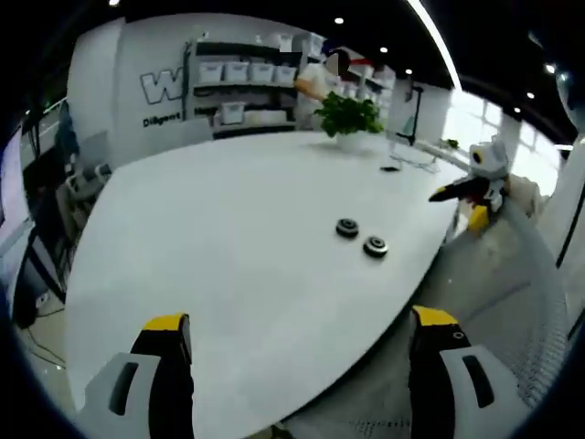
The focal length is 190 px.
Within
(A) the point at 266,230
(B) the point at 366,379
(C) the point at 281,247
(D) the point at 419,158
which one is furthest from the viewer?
(D) the point at 419,158

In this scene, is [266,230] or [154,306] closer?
[154,306]

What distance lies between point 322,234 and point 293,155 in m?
0.475

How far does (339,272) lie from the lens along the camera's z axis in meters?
0.271

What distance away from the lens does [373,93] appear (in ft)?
10.271

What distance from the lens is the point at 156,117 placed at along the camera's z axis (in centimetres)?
155.1

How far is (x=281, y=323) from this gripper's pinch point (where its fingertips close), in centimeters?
10.0

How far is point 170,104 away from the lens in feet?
5.096

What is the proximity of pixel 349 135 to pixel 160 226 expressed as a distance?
0.885 metres

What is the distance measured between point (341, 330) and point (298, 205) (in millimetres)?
269

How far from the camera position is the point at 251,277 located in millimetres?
245

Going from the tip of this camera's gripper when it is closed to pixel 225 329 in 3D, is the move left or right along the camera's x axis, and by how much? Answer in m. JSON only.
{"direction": "left", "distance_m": 0.081}

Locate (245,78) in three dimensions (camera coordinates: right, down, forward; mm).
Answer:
(-564, -1607, 1643)

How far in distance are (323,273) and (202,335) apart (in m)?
0.178

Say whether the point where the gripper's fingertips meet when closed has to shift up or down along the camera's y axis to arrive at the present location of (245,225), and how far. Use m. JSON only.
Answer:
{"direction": "up", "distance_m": 0.057}

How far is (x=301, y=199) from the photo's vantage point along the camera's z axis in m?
0.427

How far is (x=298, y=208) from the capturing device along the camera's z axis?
39.8cm

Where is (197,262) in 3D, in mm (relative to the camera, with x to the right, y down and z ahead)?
(-142, 54, 251)

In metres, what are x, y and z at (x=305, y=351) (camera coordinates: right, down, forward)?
(0.010, 0.134, 0.173)

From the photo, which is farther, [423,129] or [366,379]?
[423,129]

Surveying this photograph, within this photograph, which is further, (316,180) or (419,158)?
(419,158)

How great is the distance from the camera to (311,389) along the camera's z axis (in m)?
0.138

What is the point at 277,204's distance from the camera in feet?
1.317

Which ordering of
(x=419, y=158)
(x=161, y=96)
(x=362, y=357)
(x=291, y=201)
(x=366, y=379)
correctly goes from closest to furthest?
(x=366, y=379), (x=362, y=357), (x=291, y=201), (x=419, y=158), (x=161, y=96)

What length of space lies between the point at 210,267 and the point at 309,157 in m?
0.578

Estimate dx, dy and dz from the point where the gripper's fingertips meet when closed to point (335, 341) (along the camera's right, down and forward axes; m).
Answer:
(0.040, 0.072, 0.069)

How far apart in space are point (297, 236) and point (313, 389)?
234 mm
